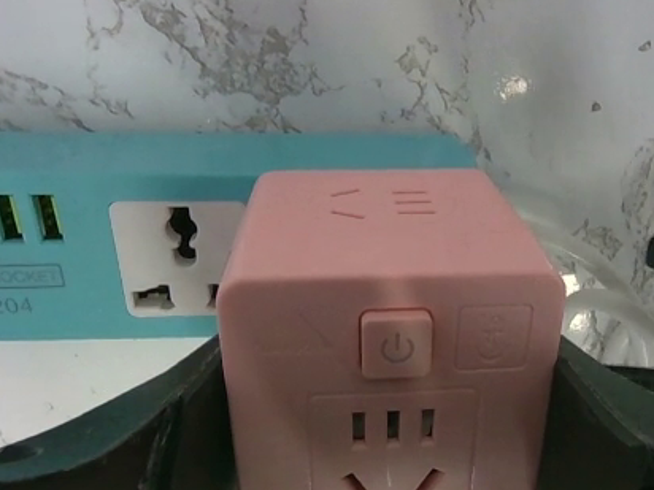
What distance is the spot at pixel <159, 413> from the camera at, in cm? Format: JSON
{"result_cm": 9.2}
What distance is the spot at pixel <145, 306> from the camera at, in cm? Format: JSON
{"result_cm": 17.0}
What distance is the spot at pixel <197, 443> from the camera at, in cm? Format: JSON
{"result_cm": 10.3}
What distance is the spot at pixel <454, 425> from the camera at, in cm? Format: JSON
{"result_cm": 11.1}
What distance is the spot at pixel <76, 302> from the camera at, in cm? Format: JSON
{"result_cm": 17.0}
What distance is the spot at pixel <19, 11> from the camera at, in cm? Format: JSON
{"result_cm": 17.7}
